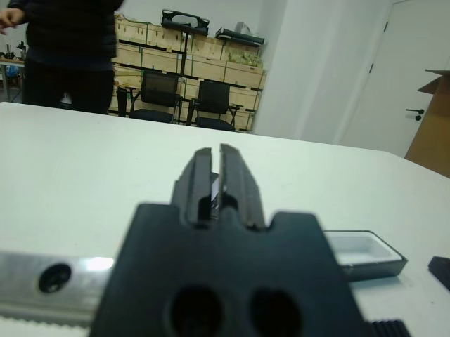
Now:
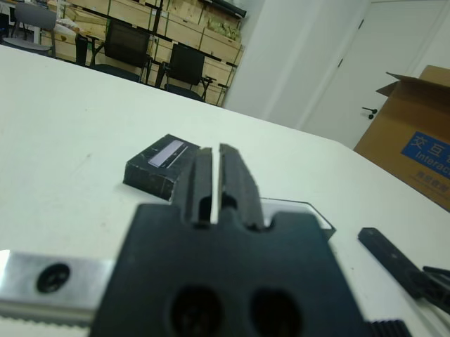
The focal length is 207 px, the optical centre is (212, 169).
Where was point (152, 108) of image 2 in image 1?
[189, 146]
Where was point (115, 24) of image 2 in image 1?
[148, 73]
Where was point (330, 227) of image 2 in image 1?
[400, 257]
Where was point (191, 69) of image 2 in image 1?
[218, 100]
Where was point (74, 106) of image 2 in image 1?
[124, 156]
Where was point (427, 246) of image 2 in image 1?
out of view
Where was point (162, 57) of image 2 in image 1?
[190, 94]
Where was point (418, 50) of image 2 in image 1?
out of view
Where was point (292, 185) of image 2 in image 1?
[344, 211]
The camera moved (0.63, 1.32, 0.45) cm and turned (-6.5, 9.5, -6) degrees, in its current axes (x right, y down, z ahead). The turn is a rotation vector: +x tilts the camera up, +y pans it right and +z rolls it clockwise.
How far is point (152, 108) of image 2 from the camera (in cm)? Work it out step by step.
In image 1: (189, 146)
Lens distortion: small
Corrected for the turn = (189, 146) rotated by (6.5, -9.5, 6) degrees = (156, 116)
Shift in y = 116 - 108 = 8 px, too small to triangulate
Estimated depth ≈ 35.2 cm
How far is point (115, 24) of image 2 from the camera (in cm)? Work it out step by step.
In image 1: (148, 73)
Lens distortion: small
Corrected for the turn = (148, 73) rotated by (6.5, -9.5, 6) degrees = (116, 26)
Shift in y = 26 - 24 = 2 px, too small to triangulate
Estimated depth ≈ 119.0 cm
